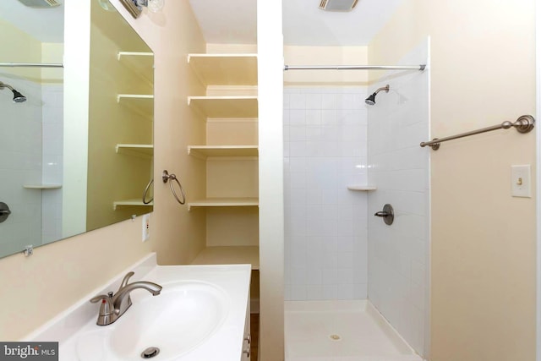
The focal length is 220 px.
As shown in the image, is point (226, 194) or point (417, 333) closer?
point (417, 333)

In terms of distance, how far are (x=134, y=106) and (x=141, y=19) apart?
442mm

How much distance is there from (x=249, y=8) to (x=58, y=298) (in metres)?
2.07

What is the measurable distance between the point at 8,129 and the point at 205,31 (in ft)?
6.48

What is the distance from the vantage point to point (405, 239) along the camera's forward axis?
1632 millimetres

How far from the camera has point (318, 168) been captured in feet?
7.29

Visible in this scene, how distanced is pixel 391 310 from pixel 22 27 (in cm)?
248

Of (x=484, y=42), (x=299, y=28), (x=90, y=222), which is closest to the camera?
(x=90, y=222)

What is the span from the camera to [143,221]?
1075 mm

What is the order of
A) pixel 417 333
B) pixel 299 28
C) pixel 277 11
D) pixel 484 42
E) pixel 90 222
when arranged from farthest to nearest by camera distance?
pixel 299 28 > pixel 417 333 > pixel 277 11 > pixel 484 42 > pixel 90 222

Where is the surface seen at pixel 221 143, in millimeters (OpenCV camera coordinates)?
(-485, -365, 2191)

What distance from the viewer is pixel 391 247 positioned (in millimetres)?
1812

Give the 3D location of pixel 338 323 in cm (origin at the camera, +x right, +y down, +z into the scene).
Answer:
(62, 130, 203)

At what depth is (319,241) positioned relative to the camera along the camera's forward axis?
2.22 meters

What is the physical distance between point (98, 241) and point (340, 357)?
1648mm

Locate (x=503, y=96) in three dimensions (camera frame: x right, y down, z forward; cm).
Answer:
(98, -35, 94)

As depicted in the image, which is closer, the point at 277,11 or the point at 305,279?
the point at 277,11

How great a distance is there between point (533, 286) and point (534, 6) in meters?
1.04

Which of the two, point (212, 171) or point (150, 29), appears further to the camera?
point (212, 171)

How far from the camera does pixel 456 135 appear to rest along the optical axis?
112 cm

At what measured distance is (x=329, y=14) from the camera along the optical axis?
1803 millimetres

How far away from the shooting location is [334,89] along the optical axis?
2225 millimetres

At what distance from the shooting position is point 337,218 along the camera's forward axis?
2227 mm
